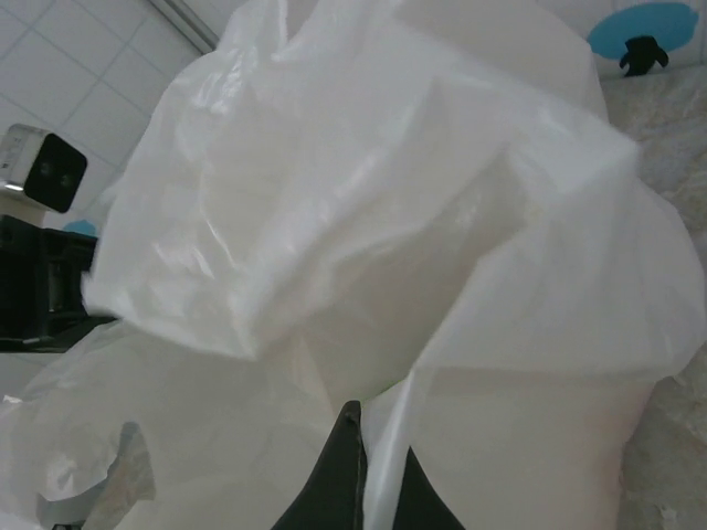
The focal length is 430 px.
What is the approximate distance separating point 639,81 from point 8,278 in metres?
0.529

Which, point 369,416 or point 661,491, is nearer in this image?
point 369,416

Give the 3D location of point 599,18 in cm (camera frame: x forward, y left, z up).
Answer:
(41.1, -23.2, 23.8)

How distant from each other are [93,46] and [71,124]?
11.3 cm

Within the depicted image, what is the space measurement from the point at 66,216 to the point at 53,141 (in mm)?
412

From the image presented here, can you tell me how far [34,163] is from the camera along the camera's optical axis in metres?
0.238

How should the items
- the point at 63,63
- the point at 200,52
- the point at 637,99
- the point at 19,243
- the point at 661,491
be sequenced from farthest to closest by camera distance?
the point at 200,52
the point at 63,63
the point at 637,99
the point at 661,491
the point at 19,243

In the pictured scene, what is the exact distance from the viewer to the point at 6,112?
1.758 ft

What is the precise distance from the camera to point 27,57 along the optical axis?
0.545 meters

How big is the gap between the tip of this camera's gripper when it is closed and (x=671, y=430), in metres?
0.276

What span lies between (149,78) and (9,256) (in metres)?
0.532

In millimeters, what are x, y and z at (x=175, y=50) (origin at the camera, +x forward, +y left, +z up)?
(669, 285, 337)

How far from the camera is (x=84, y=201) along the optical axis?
60.6 centimetres

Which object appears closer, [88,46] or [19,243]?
[19,243]

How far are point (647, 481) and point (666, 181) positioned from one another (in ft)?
0.767

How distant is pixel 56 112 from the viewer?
0.573 meters

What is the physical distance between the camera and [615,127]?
40.6 cm

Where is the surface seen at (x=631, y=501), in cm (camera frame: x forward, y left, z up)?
(26.8, -17.2, -14.8)

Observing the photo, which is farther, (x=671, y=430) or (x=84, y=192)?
(x=84, y=192)

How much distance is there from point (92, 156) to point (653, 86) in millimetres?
688

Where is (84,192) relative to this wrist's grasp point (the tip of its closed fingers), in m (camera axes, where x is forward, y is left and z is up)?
(0.510, 0.388, 0.138)

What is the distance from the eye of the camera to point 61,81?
1.876 ft

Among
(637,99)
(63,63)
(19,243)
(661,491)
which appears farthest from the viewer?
(63,63)

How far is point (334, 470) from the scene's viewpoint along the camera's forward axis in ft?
0.210

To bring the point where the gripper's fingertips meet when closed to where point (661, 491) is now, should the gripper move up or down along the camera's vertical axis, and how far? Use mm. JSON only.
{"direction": "down", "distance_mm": 104}

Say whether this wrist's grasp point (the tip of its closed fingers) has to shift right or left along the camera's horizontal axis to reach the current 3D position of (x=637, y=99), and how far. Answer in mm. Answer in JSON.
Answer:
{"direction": "right", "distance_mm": 265}

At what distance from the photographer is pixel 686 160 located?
35.2 cm
